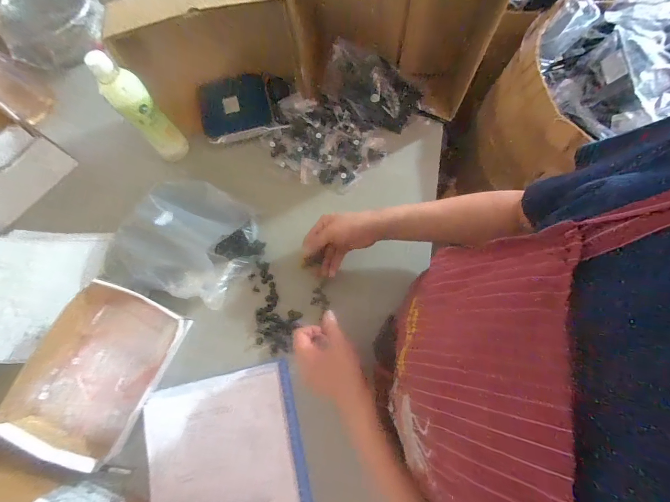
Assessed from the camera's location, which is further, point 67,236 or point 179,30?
point 67,236

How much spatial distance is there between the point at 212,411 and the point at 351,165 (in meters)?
0.498

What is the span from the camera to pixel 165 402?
469 mm

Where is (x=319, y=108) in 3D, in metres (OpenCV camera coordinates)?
(-0.032, -0.303, 0.635)

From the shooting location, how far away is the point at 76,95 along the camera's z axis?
71.8 cm

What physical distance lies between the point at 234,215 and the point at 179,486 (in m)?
0.426

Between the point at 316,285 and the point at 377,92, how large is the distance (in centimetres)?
39.6

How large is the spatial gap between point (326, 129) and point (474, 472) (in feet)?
1.892

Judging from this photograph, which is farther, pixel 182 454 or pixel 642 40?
pixel 642 40

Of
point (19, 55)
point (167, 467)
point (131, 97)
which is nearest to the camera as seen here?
point (167, 467)

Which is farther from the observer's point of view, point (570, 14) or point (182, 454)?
point (570, 14)

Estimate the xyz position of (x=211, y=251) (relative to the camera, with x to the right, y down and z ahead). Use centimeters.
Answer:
(-20.4, 0.0, 49.5)

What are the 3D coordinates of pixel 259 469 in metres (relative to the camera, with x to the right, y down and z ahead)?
(-0.113, 0.328, 0.450)

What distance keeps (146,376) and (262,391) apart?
0.190 m

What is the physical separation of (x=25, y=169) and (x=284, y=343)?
60.4cm

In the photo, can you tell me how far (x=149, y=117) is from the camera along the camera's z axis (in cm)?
53.1

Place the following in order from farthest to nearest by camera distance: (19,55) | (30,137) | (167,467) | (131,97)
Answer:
(19,55)
(30,137)
(131,97)
(167,467)

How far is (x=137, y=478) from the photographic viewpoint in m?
0.457

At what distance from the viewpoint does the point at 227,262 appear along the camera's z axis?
50.4cm

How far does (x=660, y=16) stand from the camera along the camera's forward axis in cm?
55.6

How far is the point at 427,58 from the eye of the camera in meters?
0.618

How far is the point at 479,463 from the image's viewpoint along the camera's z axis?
0.195 meters

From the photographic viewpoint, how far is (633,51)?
523mm
